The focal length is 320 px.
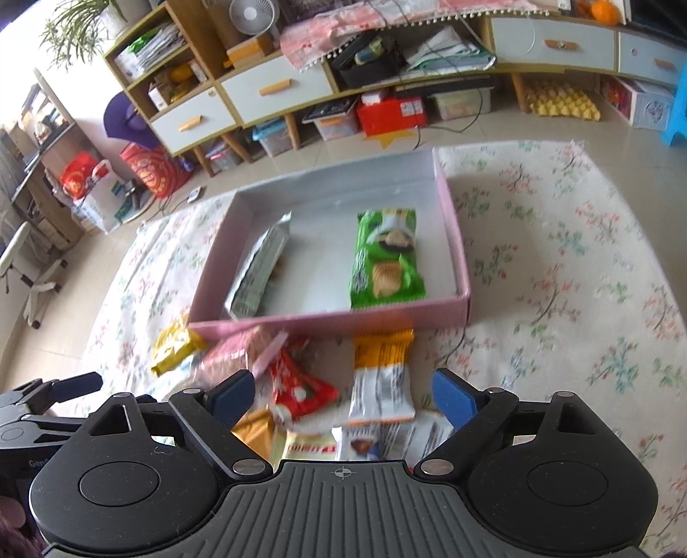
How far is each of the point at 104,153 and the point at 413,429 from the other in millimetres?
1891

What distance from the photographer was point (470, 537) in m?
0.038

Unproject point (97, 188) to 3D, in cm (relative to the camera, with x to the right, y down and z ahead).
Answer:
(-124.1, -54.8, 118.8)

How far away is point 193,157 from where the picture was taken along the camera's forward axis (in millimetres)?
1177

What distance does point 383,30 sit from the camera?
679 millimetres

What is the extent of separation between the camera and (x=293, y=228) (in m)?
0.342

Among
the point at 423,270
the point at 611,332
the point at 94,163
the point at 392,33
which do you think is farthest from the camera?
the point at 94,163

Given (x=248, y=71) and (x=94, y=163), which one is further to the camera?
(x=94, y=163)

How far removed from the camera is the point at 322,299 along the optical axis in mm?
278

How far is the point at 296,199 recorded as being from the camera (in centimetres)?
35.8

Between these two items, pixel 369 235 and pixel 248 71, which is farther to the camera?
pixel 248 71

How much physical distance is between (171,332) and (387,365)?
222mm

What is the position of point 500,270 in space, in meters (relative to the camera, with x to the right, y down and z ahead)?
(0.127, -0.022, 0.241)

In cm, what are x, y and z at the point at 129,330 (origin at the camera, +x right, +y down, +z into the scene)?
(-28.3, 4.4, 35.2)

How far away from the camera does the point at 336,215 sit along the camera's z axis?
0.334 meters

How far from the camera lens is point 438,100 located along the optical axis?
0.831 meters

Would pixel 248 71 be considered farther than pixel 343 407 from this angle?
Yes

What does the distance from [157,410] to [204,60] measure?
3.634 ft

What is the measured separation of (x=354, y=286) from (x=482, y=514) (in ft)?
0.607

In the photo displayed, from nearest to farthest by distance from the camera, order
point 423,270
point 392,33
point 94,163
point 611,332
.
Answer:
point 611,332 → point 423,270 → point 392,33 → point 94,163

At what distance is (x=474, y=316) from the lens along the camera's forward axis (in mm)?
228

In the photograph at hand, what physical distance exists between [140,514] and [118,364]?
0.386 m

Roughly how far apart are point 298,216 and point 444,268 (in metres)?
0.177
